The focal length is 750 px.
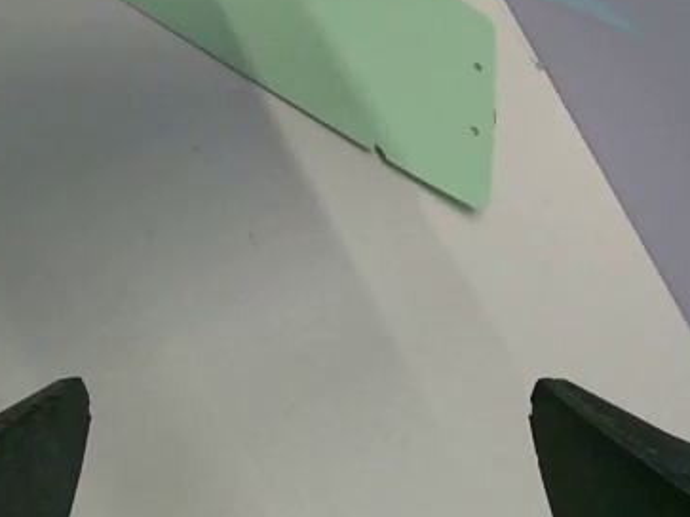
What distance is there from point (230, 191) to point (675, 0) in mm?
443

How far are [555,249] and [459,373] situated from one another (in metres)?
0.182

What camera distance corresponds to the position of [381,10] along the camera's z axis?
1.940 ft

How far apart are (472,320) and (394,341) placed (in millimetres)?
80

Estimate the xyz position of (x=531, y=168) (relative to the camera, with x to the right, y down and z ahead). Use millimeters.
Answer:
(158, -77, 646)

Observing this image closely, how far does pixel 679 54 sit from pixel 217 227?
1.503 ft

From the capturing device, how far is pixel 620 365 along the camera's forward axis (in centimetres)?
61.9

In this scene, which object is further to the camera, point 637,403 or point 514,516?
point 637,403

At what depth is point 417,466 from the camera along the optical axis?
0.441 metres

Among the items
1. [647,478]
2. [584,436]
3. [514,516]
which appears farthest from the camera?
[514,516]

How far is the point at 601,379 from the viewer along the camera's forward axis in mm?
596

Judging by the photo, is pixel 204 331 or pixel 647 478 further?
pixel 204 331

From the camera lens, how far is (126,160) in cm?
39.6

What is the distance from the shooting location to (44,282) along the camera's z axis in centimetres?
34.2

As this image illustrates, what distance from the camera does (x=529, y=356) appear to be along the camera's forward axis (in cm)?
54.8

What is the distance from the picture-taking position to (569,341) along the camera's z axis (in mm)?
586

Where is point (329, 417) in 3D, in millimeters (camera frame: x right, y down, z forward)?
(-9, 89, 415)

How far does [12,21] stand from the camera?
1.259ft

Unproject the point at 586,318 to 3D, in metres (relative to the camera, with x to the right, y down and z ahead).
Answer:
(0.196, 0.049, 0.615)

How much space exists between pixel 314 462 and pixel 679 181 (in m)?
0.467

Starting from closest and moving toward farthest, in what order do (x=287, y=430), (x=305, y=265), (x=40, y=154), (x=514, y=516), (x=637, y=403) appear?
(x=40, y=154) → (x=287, y=430) → (x=305, y=265) → (x=514, y=516) → (x=637, y=403)

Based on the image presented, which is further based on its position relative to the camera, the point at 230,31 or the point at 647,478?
the point at 230,31

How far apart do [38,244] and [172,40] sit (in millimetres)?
164
